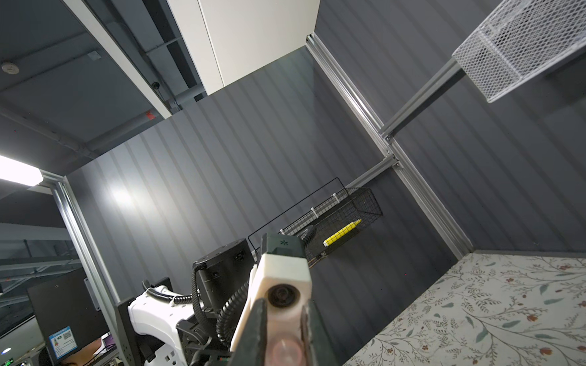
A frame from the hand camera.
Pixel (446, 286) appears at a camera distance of 65.2 centimetres.
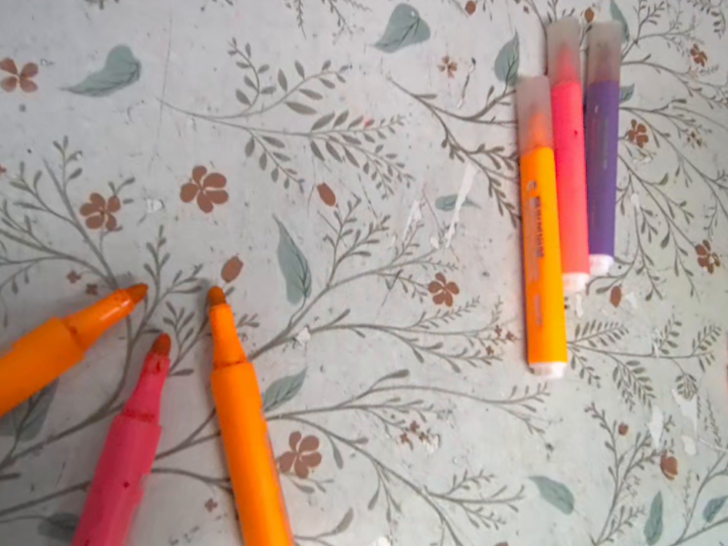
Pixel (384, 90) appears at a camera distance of 23.1 centimetres.
